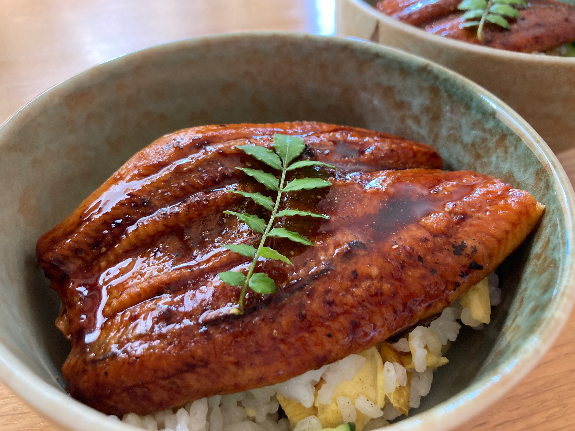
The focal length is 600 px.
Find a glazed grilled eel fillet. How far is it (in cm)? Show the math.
Position in the image: (316, 301)
Edges: (64, 308), (540, 205)
Apparent span = sqrt((540 - 64)**2 + (308 - 205)**2) = 487 px
True span ~ 11.8 cm
Distance = focal length * true span / apparent span = 600 * 11.8 / 487 = 14.5 cm
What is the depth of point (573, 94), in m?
0.191
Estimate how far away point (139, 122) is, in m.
0.200
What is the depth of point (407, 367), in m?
0.157
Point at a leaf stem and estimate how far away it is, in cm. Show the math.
Position in the image: (261, 242)
Edges: (239, 313), (286, 166)
Apparent span = sqrt((286 - 239)**2 + (313 - 166)**2) = 154 px
True span ~ 3.4 cm
Distance = focal length * true span / apparent span = 600 * 3.4 / 154 = 13.2 cm
